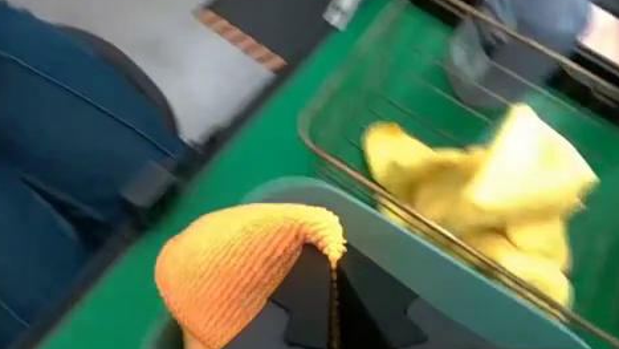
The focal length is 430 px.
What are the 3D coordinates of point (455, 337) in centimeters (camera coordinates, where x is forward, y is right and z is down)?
(6.1, 2.1, 2.3)

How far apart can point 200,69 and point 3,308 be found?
114.9 cm

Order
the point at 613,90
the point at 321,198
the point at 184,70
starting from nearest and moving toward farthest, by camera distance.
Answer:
the point at 321,198
the point at 613,90
the point at 184,70

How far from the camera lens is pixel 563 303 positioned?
31.9 centimetres

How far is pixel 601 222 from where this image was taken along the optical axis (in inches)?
19.29

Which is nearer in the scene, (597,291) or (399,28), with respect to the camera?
(597,291)

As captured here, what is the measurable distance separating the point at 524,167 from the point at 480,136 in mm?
203

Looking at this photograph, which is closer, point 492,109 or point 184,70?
point 492,109

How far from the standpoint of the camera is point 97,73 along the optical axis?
55.5 centimetres

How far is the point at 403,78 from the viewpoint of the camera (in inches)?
21.01

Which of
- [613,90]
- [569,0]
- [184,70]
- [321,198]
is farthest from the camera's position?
[184,70]

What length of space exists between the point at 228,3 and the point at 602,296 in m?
1.48

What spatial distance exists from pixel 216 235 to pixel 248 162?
1.106 ft

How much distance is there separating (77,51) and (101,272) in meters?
0.35

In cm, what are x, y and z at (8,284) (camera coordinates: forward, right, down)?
(43.0, -32.3, 11.7)

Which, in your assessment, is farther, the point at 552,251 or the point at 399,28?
the point at 399,28

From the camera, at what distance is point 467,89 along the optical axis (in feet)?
1.65

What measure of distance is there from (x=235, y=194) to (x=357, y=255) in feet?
1.12

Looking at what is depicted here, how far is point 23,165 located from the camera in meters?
0.50

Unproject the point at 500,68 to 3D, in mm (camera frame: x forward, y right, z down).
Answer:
(465, 198, -110)

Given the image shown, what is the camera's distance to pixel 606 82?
0.54 meters

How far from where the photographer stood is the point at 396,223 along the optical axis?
0.31 m

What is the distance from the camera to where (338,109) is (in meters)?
0.49
